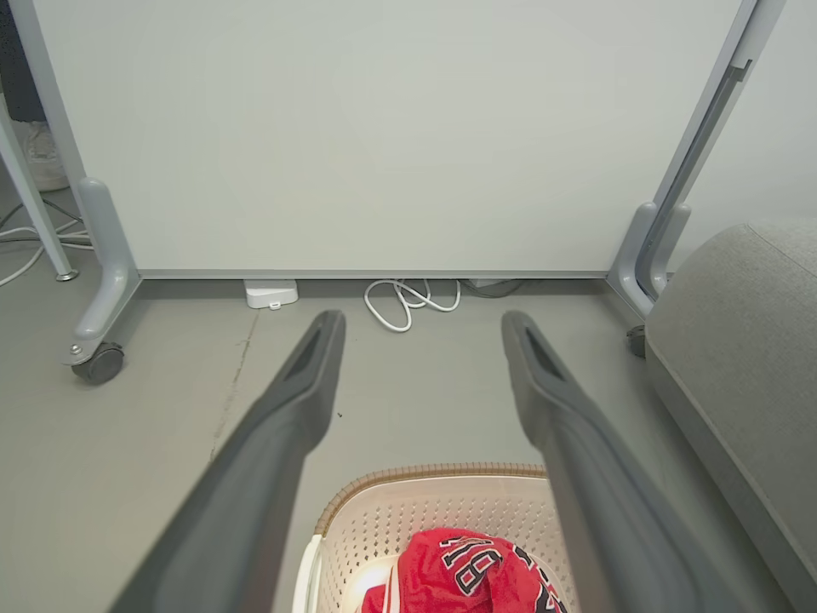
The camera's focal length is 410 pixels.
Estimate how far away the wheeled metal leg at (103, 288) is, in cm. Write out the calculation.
Actual span ≈ 28.3 cm
Opposite edges: (96, 382), (111, 198)
Span in the image = √((111 − 96)² + (382 − 198)²) = 185 px
Distance = focal length × actual span ÷ span in the image = 410 × 28.3 ÷ 185 = 62.7 cm
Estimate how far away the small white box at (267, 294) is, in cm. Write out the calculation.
Actual span ≈ 9.1 cm
Opposite edges: (246, 294), (297, 295)
Span in the image = √((297 − 246)² + (295 − 294)²) = 51 px
Distance = focal length × actual span ÷ span in the image = 410 × 9.1 ÷ 51 = 73.2 cm
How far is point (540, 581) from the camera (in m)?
0.369
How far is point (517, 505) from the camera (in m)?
0.429
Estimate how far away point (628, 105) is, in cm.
66.4
